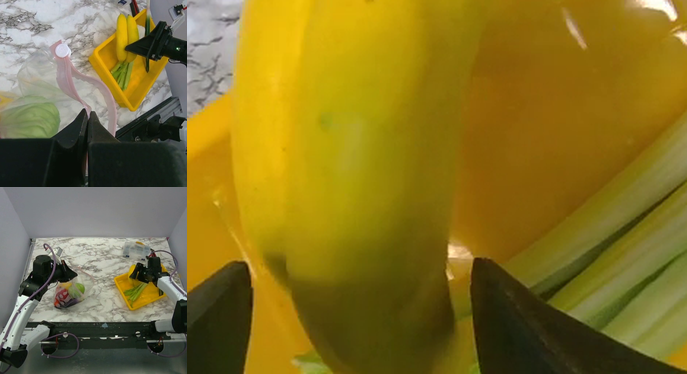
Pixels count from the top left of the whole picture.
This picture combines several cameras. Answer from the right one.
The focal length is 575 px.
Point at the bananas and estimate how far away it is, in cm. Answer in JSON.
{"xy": [366, 62], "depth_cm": 10.1}
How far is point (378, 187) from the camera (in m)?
0.11
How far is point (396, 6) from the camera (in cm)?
9.9
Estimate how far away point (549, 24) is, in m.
0.19
